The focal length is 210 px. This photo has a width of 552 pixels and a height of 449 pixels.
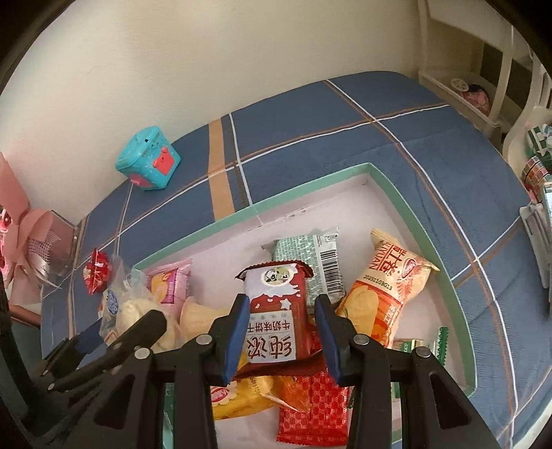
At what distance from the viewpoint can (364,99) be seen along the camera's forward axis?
0.870 feet

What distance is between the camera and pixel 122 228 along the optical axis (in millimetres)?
290

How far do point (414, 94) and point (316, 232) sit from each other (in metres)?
0.33

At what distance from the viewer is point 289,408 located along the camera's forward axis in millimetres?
132

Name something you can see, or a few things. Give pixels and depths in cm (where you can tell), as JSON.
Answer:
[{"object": "tray", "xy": [404, 209], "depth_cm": 15.9}, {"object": "orange chip pack", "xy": [383, 297], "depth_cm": 11.6}, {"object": "green pack", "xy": [311, 263]}, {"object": "dark red biscuit pack", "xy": [276, 311], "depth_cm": 12.3}]

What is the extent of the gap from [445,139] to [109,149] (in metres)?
0.59

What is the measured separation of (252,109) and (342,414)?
432 mm

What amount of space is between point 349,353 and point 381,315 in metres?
0.06

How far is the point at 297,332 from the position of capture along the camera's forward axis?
115mm

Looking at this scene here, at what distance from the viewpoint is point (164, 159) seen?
0.920ft

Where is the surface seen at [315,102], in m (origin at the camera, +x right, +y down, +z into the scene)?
(0.059, -0.227, 0.286)

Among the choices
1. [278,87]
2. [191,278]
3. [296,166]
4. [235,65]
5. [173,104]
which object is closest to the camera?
[191,278]

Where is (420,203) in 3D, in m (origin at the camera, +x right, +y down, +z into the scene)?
(0.144, -0.041, 0.180)

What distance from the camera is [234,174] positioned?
25.3 cm

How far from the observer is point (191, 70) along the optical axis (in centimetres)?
24.3

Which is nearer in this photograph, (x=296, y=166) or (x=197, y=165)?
(x=296, y=166)

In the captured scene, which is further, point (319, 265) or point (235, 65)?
point (235, 65)

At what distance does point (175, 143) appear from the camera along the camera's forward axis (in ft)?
1.15
